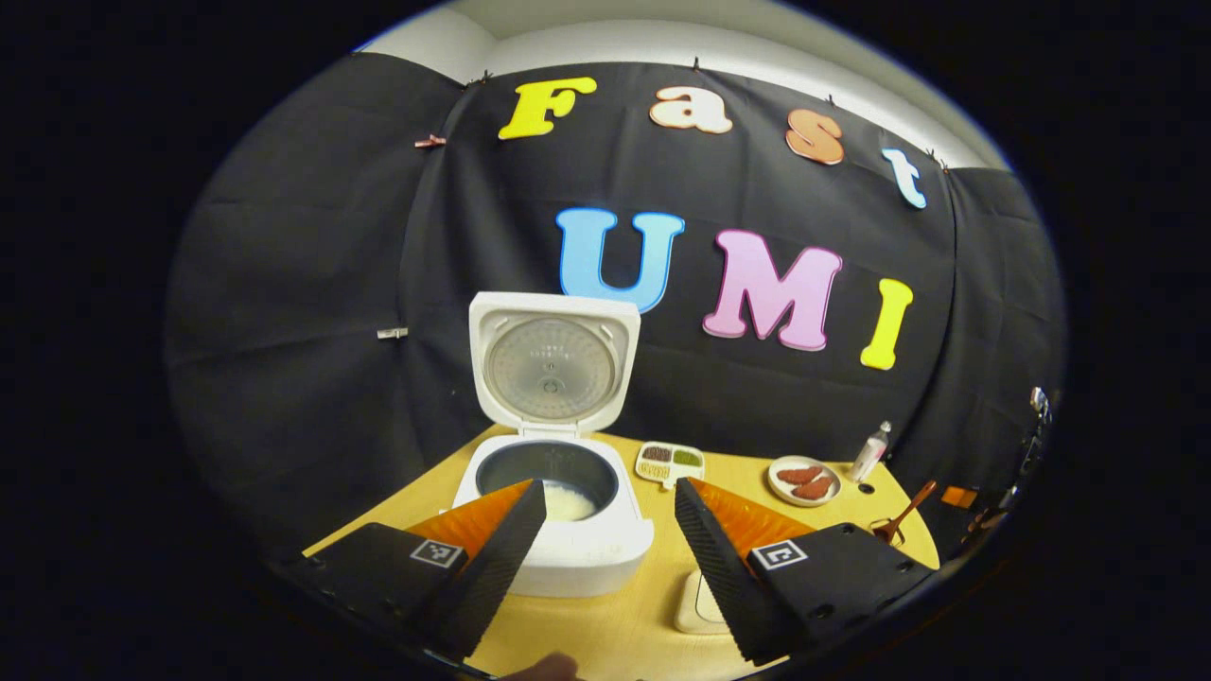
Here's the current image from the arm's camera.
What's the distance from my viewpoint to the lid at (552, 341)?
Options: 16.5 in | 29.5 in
16.5 in

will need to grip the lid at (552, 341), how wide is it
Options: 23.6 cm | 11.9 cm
23.6 cm

